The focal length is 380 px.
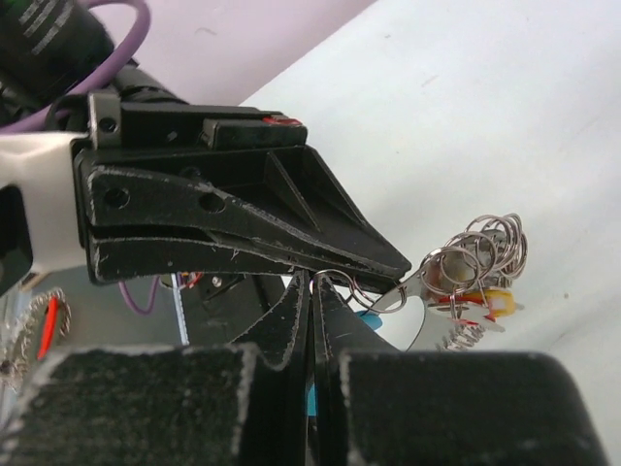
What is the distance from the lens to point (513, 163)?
1.381ft

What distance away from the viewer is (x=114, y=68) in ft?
0.598

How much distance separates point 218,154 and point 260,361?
0.131 m

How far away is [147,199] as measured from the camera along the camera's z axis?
13.7cm

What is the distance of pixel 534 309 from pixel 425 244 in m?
0.125

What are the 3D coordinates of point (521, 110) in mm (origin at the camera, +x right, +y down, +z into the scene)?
(246, -149, 447)

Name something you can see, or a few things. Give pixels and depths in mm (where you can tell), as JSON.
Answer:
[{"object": "shiny flat metal key", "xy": [415, 313], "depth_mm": 397}, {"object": "thin wire keyring", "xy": [342, 280]}]

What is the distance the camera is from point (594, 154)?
1.267ft

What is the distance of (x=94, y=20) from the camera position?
184mm

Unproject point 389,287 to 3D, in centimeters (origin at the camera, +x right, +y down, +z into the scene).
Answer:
(3.0, 2.1, 15.3)

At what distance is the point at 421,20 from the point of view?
595 millimetres

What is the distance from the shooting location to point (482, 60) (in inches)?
19.90

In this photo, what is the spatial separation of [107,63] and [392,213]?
347 mm

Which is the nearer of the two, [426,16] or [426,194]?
[426,194]

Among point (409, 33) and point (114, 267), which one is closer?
point (114, 267)

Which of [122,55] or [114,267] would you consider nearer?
[114,267]

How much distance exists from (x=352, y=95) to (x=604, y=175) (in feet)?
1.156

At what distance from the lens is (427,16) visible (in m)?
0.594
